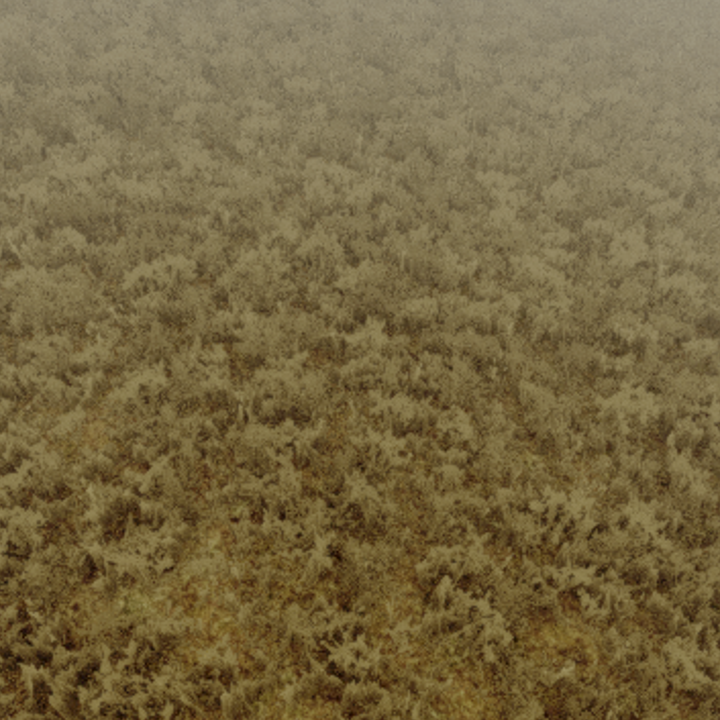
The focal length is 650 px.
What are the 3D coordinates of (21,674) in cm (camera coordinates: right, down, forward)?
(-277, 261, 530)

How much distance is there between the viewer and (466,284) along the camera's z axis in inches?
381

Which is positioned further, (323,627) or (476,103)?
(476,103)

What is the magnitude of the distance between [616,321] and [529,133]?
5.87 metres

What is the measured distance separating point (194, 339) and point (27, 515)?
3048 mm

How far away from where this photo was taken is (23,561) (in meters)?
6.10

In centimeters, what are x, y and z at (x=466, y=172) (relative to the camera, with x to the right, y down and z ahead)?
(191, -315, 1196)

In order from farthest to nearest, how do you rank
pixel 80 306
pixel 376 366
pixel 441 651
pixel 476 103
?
pixel 476 103 > pixel 80 306 > pixel 376 366 > pixel 441 651

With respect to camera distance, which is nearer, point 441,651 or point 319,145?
point 441,651

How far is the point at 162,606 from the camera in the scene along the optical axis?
5.78 metres

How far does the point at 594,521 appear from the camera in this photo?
643cm

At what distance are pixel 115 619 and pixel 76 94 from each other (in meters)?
9.78

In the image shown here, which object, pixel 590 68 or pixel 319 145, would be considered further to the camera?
pixel 590 68

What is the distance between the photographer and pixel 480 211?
10.7m

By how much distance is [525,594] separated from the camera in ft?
18.7

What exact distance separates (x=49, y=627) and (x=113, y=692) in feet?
3.17

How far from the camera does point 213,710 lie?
5089 millimetres

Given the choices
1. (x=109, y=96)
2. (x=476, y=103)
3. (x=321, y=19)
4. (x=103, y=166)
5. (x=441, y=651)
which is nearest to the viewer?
(x=441, y=651)

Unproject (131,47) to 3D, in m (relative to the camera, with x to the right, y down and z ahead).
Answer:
(-3.99, -5.40, 13.30)

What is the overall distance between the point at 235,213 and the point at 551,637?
743 cm

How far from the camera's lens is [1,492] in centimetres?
617

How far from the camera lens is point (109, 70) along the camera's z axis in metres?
13.1

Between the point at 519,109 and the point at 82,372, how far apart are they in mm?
10380
